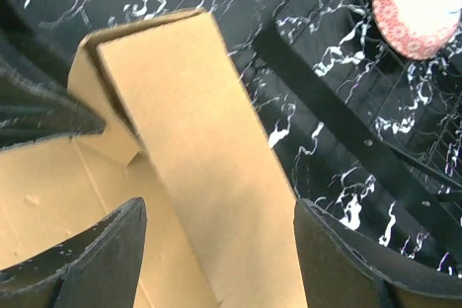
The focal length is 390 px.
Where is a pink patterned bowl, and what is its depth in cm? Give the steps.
Position in the image: (418, 0)
Opposite edges: (372, 0), (458, 22)
Apparent size = √((458 − 372)² + (22 − 0)²) = 89 px
Physical size ≈ 10.1 cm
Depth = focal length × physical size / apparent size = 390 × 10.1 / 89 = 44.3 cm
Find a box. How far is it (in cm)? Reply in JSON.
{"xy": [161, 135], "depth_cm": 17.6}
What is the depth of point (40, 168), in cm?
31.7
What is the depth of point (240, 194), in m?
0.187
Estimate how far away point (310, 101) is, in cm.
39.5
